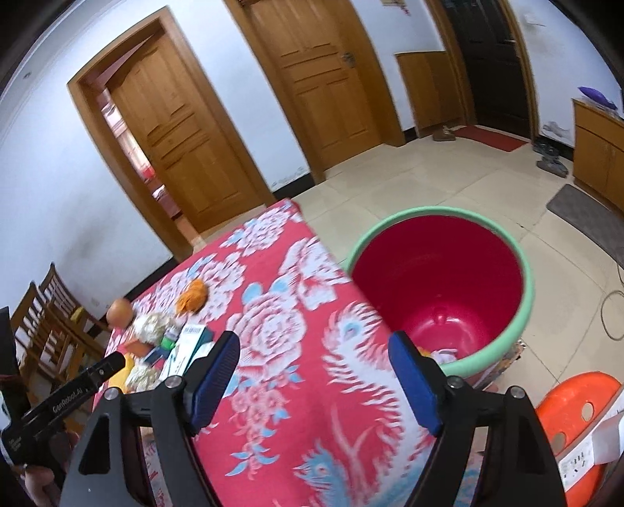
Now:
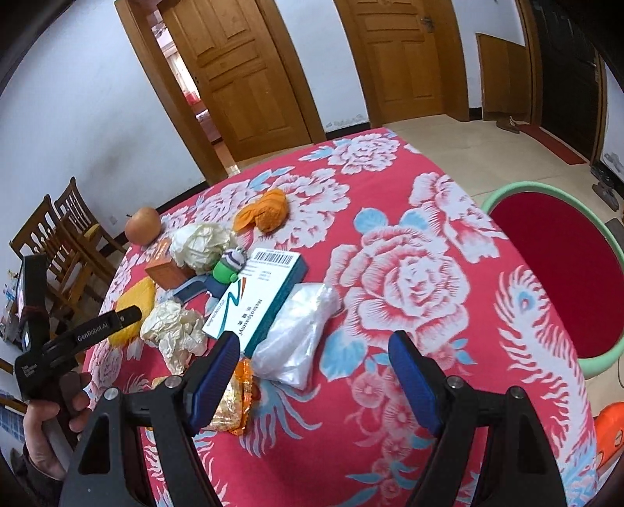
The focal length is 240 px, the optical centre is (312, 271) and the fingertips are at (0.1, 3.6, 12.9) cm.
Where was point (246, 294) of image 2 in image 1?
[179, 354]
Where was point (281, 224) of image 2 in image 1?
[203, 304]
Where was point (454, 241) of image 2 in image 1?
[301, 297]
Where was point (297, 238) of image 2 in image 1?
[211, 313]
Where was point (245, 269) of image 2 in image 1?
[179, 339]
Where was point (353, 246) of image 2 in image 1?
[240, 314]
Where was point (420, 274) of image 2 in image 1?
[273, 326]
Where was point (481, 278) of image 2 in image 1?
[316, 320]
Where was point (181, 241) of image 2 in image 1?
[139, 327]
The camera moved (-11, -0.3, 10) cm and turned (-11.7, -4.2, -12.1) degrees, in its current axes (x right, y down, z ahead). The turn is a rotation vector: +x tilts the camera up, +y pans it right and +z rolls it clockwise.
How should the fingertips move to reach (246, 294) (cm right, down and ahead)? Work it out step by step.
Same point in image 1: (179, 354)
Lens distortion: too large to triangulate
Estimated depth ≈ 17.7 cm
Right of the camera ≈ -5.0 cm
Down from the camera ≈ 1.8 cm
From the fingertips = (right, down, depth) − fingertips = (-5.0, 1.8, 17.7) − (0.1, 3.6, 12.9) = (-5.1, -1.8, 4.8) cm
Between the fingers? no
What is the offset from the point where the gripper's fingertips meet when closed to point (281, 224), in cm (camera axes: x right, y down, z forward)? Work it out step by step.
Same point in image 1: (203, 304)
Lens distortion: too large to triangulate
Estimated depth ≈ 25.3 cm
Right of the camera = (x − centre x) × depth ÷ focal length = (281 − 312) × 25.3 ÷ 240 = -3.3 cm
Down from the camera = (y − centre y) × depth ÷ focal length = (224 − 271) × 25.3 ÷ 240 = -5.0 cm
From the fingertips = (right, down, depth) − fingertips = (-3.3, -5.0, 25.3) − (0.1, 3.6, 12.9) = (-3.4, -8.6, 12.4) cm
Between the fingers? no
